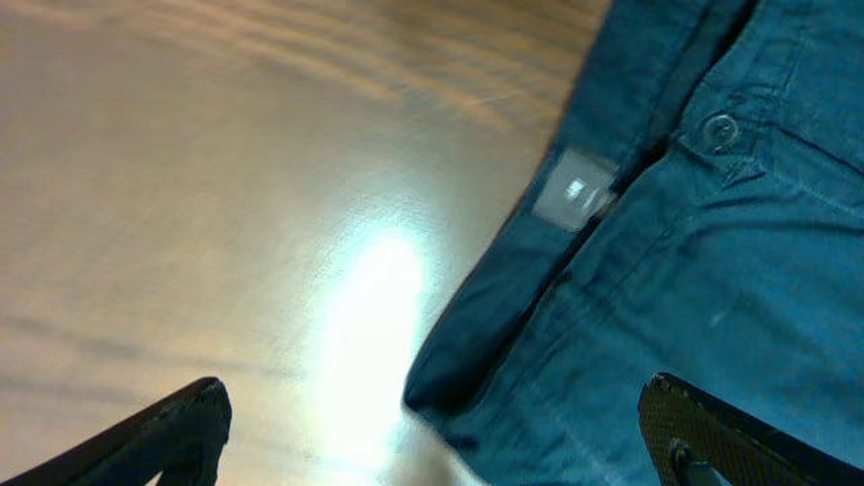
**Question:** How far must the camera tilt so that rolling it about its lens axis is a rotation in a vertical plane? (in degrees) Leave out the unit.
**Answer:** 71

